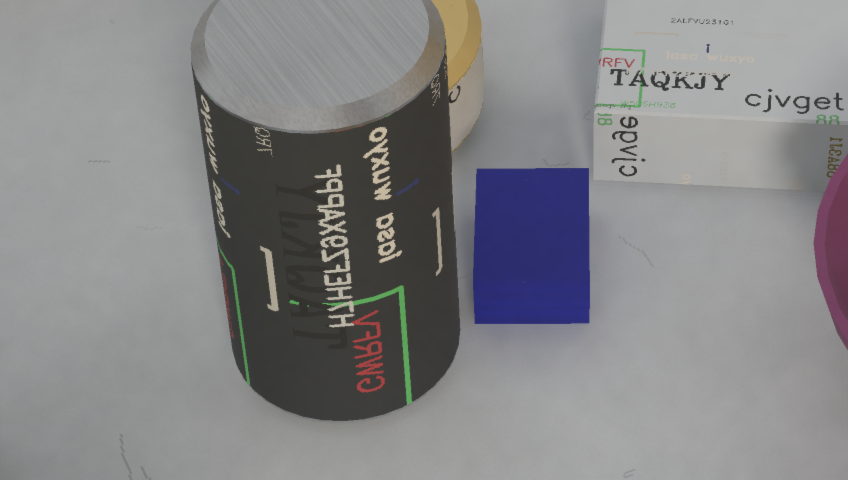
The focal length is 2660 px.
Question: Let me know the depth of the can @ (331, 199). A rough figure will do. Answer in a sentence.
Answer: The range from the camera to the can @ (331, 199) is 0.68 meters.

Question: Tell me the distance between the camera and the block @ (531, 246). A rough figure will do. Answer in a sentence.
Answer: From where the picture was taken, the block @ (531, 246) is about 0.77 meters away.

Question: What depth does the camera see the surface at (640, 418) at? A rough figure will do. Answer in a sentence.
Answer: Relative to the camera, the surface at (640, 418) sits at a depth of 0.75 meters.

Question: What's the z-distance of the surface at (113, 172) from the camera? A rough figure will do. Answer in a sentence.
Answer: The surface at (113, 172) sits 0.83 meters from the camera.

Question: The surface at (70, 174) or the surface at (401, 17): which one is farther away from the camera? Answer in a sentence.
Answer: In terms of distance to the camera, between the surface at (70, 174) and the surface at (401, 17) the larger belongs to the surface at (70, 174).

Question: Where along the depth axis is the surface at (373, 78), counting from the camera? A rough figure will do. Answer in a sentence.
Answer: Judging by eye, the surface at (373, 78) is 0.67 meters from the camera.

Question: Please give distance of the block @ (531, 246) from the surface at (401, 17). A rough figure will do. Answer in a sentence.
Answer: Measured in 3D, the distance from the block @ (531, 246) to the surface at (401, 17) is 0.11 meters.

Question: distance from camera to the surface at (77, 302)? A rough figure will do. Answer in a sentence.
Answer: Looking through the camera, the surface at (77, 302) is about 0.79 meters away.

